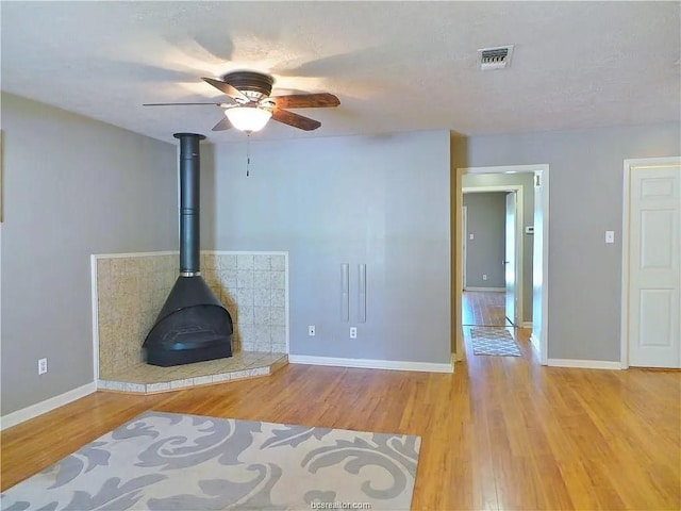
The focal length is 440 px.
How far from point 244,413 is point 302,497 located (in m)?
1.25

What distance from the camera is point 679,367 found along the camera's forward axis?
14.4ft

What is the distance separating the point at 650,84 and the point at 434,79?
1522mm

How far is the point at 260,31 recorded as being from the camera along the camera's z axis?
219 cm

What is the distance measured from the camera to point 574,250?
14.8 feet

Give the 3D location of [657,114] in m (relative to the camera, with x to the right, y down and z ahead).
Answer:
(2.76, -1.23, 3.86)

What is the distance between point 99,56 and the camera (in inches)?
98.5

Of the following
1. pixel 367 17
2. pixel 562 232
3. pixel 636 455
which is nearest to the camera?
pixel 367 17

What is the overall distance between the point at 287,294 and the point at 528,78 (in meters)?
3.10

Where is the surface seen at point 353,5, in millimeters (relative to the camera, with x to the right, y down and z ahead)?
(59, -1101, 1955)

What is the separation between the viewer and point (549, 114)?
381 cm

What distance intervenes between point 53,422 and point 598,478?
3.60m

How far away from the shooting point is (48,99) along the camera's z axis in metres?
3.29

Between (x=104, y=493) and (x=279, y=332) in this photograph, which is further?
(x=279, y=332)

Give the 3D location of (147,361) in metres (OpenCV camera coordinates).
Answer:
(-1.95, 1.07, 4.48)

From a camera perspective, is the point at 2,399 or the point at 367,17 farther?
the point at 2,399

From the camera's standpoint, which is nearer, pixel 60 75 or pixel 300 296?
pixel 60 75

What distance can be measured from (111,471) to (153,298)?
2.35 metres

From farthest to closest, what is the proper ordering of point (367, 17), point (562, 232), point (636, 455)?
point (562, 232)
point (636, 455)
point (367, 17)

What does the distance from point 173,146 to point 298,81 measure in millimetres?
2603

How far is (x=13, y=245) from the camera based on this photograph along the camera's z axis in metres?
3.16

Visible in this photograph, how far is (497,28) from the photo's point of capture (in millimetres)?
2162

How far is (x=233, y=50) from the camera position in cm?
241
